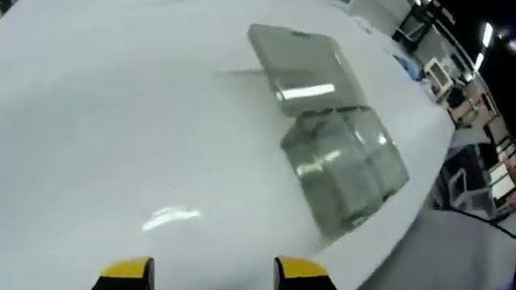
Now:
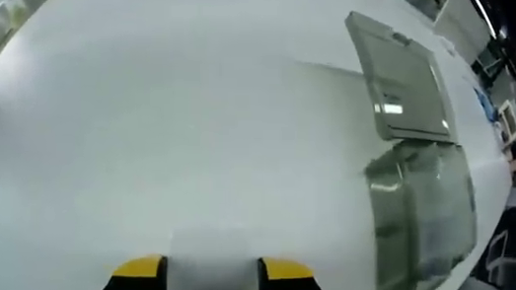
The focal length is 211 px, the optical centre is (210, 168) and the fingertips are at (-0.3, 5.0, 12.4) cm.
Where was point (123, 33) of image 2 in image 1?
[61, 71]
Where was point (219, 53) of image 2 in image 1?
[147, 79]
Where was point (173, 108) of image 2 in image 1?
[118, 134]
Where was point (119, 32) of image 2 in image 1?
[57, 70]
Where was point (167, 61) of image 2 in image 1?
[104, 93]
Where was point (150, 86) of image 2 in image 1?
[95, 118]
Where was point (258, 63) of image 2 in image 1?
[182, 83]
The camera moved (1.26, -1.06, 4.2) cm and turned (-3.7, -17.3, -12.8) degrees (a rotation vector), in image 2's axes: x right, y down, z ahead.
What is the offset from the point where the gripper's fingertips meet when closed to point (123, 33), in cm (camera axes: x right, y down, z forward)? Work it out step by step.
Same point in image 1: (61, 71)
Lens distortion: too large to triangulate
Depth ≈ 20.4 cm
Right of the camera ≈ -10.7 cm
Down from the camera ≈ -16.8 cm
Offset = (right, down, depth) − fingertips = (-10.7, -16.8, 20.4) − (-0.3, 5.0, 12.4) = (-10.4, -21.8, 8.0) cm
Would closing now pinch that exact spot? no
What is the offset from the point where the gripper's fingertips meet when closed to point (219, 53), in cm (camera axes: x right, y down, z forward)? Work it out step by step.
Same point in image 1: (147, 79)
Lens distortion: too large to triangulate
Depth ≈ 18.3 cm
Right of the camera ≈ 0.9 cm
Down from the camera ≈ -11.2 cm
Offset = (right, down, depth) − fingertips = (0.9, -11.2, 18.3) − (-0.3, 5.0, 12.4) = (1.2, -16.2, 5.9) cm
Would closing now pinch that exact spot? no
